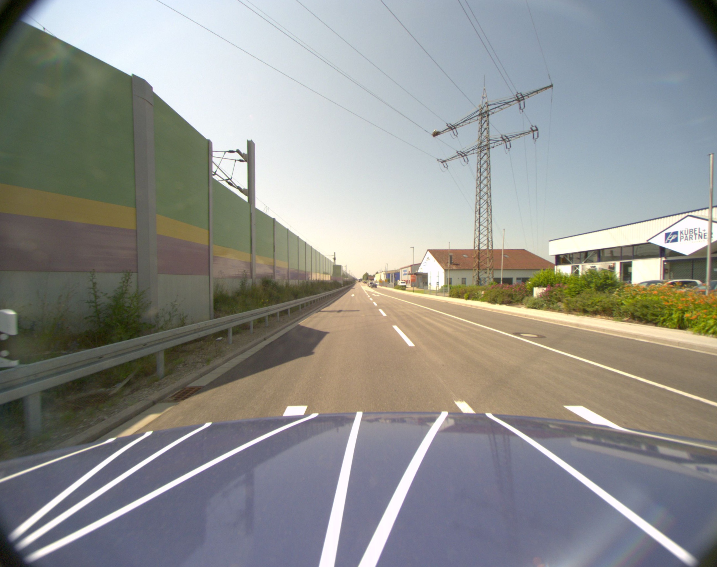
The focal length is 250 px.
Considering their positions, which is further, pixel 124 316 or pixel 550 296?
pixel 550 296

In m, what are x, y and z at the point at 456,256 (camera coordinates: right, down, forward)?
(19.17, -5.92, 49.95)

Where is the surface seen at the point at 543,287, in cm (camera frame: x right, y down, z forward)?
(1059, 6, 1453)

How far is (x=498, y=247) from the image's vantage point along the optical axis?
2162 inches

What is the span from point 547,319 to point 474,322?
3.79m

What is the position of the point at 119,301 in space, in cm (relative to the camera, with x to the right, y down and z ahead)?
(-515, 32, 539)

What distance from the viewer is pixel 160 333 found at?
595cm

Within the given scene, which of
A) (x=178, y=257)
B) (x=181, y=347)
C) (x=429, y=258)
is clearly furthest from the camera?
(x=429, y=258)

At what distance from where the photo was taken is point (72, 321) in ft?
16.7

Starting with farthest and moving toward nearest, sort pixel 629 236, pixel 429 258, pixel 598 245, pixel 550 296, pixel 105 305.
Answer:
pixel 429 258, pixel 598 245, pixel 629 236, pixel 550 296, pixel 105 305

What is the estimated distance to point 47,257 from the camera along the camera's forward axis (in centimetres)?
478

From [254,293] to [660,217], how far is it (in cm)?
3472

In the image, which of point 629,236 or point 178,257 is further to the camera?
point 629,236

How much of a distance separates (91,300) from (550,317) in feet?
52.8

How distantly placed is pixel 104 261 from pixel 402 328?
8.09 m

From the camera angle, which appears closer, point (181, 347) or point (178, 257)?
point (181, 347)

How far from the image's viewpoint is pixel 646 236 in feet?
78.2

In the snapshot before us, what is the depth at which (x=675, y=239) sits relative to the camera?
20.9 m

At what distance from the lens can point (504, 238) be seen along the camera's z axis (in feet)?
72.7

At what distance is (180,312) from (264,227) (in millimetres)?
11061

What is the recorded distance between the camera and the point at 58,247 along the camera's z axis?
490cm

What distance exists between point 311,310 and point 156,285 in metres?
10.3

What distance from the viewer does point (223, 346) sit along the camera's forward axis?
6928mm
